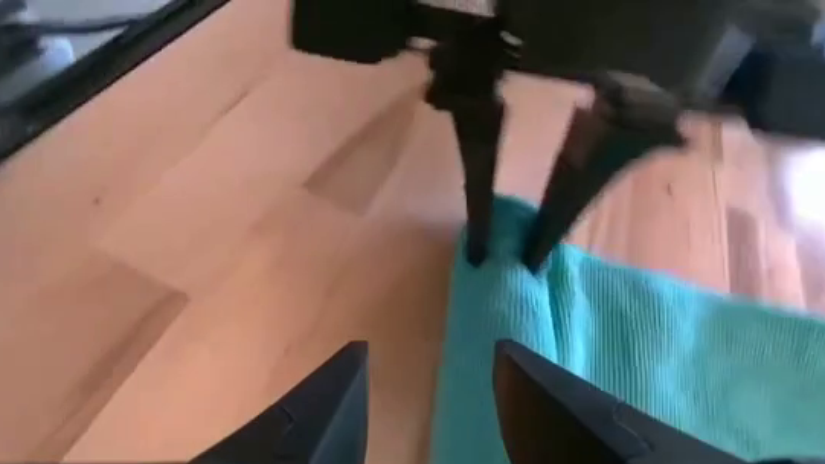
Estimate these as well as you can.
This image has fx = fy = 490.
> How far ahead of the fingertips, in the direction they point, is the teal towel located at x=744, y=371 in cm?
Around 9.2 centimetres forward.
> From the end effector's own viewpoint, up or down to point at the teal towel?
Needs to go down.
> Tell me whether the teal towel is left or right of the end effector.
Right!
